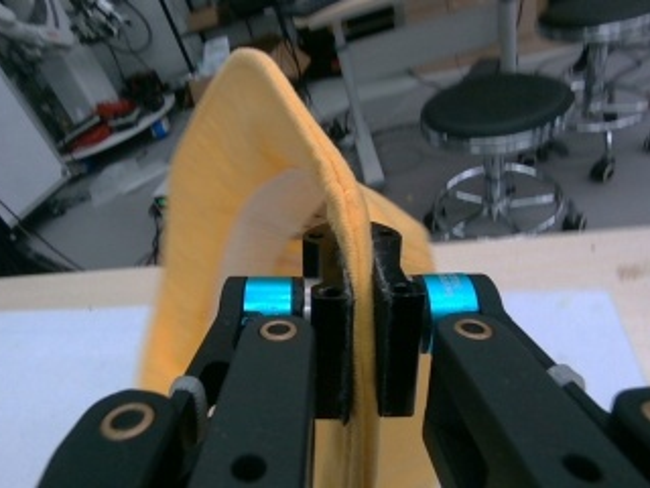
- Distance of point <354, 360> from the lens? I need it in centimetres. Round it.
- 9 centimetres
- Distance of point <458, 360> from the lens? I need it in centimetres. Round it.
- 6 centimetres
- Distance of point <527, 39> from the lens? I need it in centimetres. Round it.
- 219 centimetres
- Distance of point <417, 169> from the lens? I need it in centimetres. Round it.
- 167 centimetres
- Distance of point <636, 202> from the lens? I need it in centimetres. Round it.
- 126 centimetres
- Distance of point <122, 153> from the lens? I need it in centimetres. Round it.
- 277 centimetres
